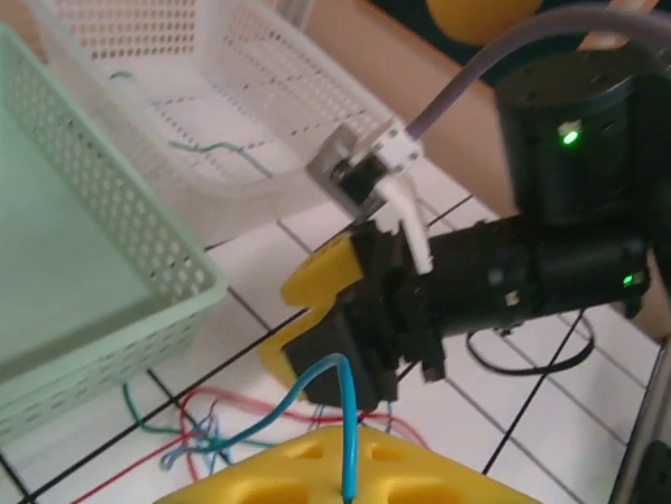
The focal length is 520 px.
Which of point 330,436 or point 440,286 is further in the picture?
point 440,286

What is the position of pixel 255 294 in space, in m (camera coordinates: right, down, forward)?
(-0.070, 0.037, 0.451)

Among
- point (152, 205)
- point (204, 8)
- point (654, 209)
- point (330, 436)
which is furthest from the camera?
point (204, 8)

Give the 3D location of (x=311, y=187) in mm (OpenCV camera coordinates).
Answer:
(-22, -59, 479)

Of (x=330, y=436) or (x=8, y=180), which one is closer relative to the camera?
(x=330, y=436)

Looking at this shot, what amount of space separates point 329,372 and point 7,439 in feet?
0.655

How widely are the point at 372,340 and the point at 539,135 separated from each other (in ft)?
0.391

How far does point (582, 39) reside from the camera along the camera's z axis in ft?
2.001

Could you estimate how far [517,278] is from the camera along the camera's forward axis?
251 millimetres

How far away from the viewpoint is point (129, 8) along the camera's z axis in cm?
57.6

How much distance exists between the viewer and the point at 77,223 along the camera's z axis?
1.408 feet

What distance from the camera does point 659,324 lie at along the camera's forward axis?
0.662 m

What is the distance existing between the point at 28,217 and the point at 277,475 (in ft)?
1.392

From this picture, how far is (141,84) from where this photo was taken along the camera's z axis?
0.595 meters

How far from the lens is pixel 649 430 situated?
508 mm

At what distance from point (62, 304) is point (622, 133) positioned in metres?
0.368

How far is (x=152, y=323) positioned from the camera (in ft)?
0.987
